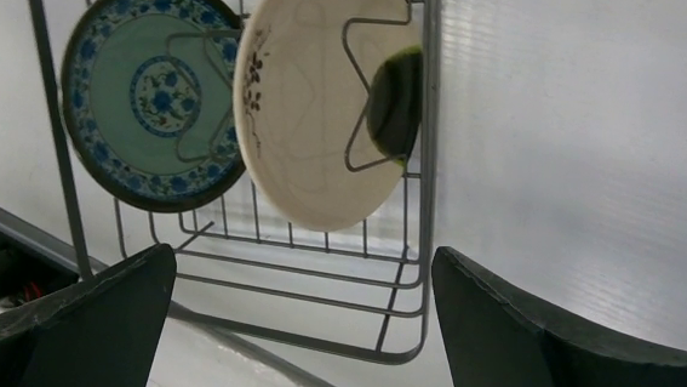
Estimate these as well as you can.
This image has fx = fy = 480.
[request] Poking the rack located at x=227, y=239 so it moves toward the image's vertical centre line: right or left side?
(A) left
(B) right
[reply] (A) left
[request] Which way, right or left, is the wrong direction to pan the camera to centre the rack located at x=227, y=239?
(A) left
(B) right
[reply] (B) right
